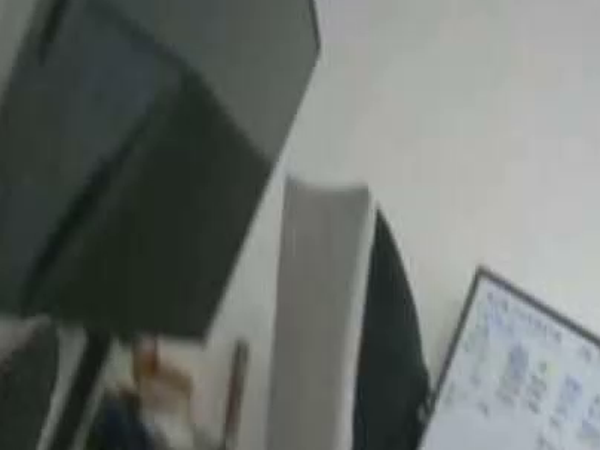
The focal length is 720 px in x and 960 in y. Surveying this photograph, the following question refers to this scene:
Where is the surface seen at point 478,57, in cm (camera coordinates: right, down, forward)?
(65.1, -45.4, 272.7)

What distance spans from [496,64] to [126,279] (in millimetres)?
1999

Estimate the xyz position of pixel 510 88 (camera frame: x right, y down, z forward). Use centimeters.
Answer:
(76.2, -36.7, 270.5)

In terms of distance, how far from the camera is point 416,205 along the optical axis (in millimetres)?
2717

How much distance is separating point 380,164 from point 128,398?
1.24m

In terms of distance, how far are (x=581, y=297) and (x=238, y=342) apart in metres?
1.27

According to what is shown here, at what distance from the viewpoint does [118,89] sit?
81.1cm

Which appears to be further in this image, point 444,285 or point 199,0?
point 444,285

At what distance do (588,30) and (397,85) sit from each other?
0.70 metres

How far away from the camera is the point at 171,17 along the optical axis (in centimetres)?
86.4

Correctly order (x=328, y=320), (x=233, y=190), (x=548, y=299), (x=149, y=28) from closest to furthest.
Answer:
(x=149, y=28) → (x=233, y=190) → (x=328, y=320) → (x=548, y=299)

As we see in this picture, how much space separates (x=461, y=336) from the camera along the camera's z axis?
258.2cm

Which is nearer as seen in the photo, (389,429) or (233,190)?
(233,190)

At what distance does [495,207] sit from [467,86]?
13.67 inches

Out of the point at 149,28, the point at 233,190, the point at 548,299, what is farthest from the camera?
the point at 548,299

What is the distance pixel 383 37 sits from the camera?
2.78 meters

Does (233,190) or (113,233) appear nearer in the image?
(113,233)

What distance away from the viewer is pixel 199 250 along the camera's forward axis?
1.30 meters

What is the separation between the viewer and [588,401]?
8.206 ft

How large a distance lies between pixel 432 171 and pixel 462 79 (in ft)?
0.90

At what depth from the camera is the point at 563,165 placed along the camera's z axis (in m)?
2.66

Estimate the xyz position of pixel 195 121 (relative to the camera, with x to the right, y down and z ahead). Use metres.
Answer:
(-0.151, -0.109, 1.057)

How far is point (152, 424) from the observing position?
6.663 ft
